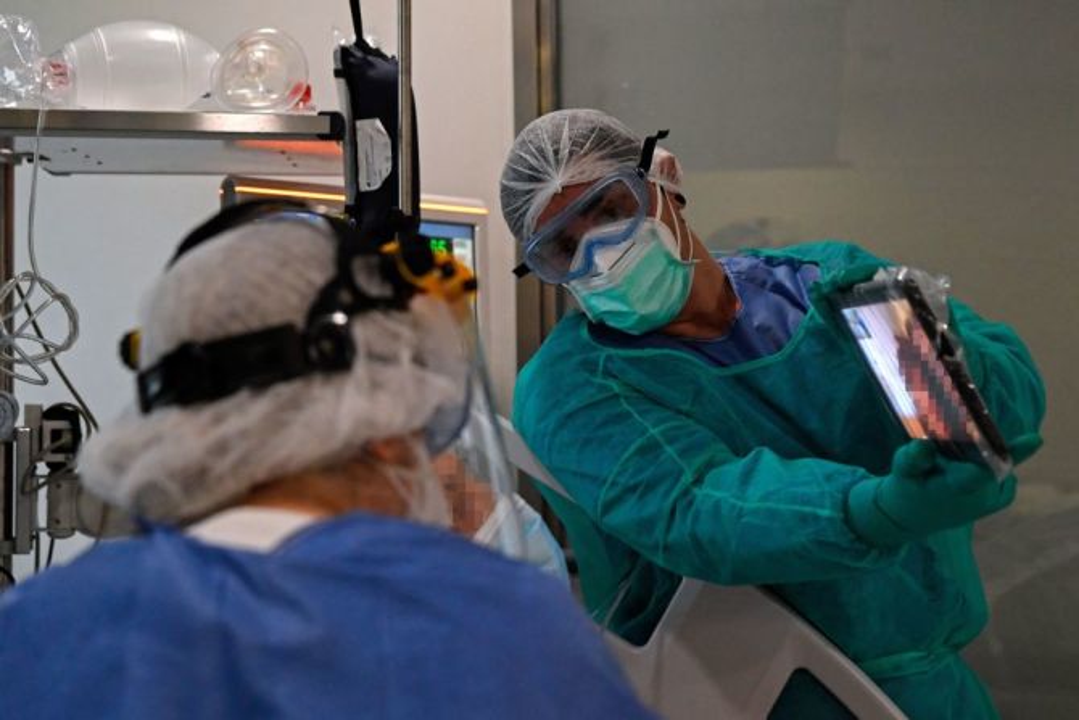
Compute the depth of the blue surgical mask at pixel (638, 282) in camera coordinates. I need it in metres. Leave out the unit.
1.885
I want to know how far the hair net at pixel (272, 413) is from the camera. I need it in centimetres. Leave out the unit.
120.9
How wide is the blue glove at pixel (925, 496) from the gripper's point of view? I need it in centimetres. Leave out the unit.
8.5
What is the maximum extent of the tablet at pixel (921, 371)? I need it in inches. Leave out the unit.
8.2
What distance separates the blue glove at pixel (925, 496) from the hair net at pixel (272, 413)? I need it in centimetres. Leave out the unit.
62.7
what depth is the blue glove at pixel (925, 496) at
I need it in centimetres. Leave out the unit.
149.8
